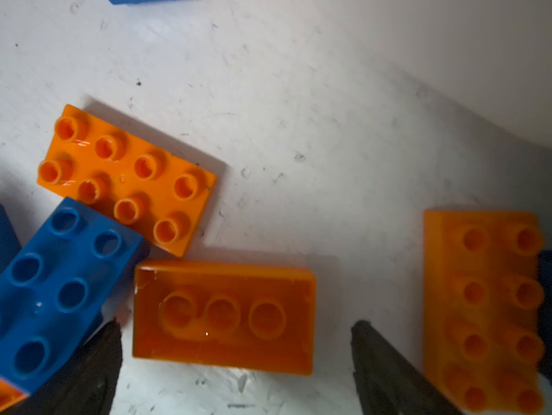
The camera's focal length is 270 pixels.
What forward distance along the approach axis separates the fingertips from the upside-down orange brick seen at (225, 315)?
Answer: 0.5cm
